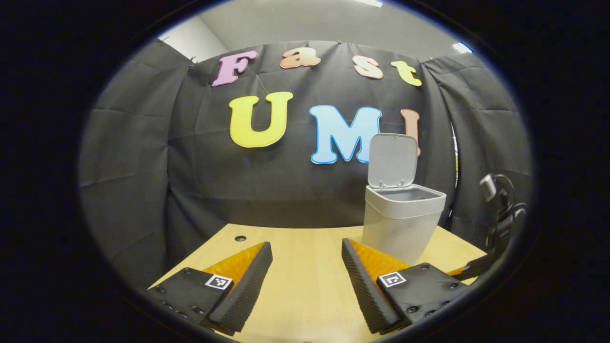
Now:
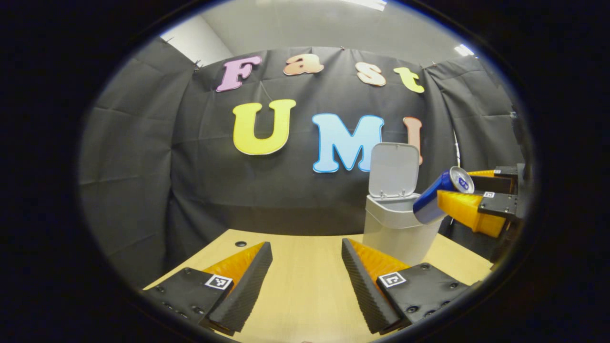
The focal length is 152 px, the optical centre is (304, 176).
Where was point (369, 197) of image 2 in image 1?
[368, 187]
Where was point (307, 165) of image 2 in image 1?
[305, 157]
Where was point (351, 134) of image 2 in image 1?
[349, 125]
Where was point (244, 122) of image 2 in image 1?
[241, 115]
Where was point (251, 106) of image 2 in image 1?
[247, 100]
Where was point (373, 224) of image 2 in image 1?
[373, 215]
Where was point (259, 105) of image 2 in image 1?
[256, 98]
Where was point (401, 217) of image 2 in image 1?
[401, 207]
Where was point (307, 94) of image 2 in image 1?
[304, 86]
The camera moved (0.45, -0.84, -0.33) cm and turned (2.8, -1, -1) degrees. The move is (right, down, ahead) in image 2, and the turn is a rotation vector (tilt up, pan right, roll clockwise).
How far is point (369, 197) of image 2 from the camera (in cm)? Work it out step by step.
In image 1: (368, 187)
Lens distortion: small
Corrected for the turn = (368, 187) rotated by (-2.8, 1, 1) degrees = (371, 196)
Parallax in x = 371 - 369 = 2 px, too small to triangulate
Estimated depth ~ 48.6 cm
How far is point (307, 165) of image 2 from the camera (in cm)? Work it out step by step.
In image 1: (305, 157)
Lens distortion: small
Corrected for the turn = (305, 157) rotated by (-2.8, 1, 1) degrees = (308, 165)
Parallax in x = 308 - 307 = 1 px, too small to triangulate
Estimated depth ~ 73.8 cm
